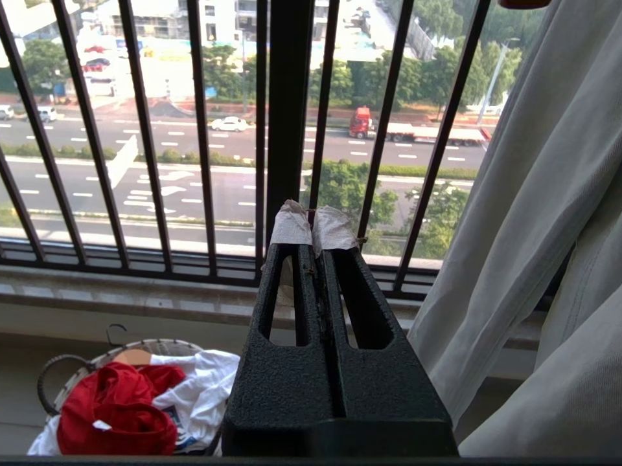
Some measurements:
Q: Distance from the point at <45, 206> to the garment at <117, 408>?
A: Just about 64.8 cm.
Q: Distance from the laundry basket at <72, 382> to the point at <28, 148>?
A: Just about 57.9 cm.
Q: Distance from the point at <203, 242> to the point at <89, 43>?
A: Just about 57.5 cm.
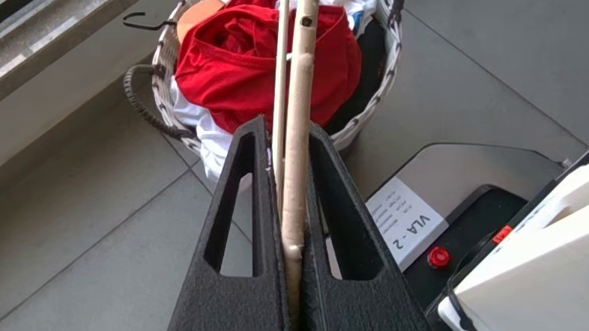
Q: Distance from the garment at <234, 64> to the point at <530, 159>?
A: Just about 45.5 cm.
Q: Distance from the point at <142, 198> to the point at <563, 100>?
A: Just about 90.2 cm.
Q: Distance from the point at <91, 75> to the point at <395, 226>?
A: Just about 69.2 cm.
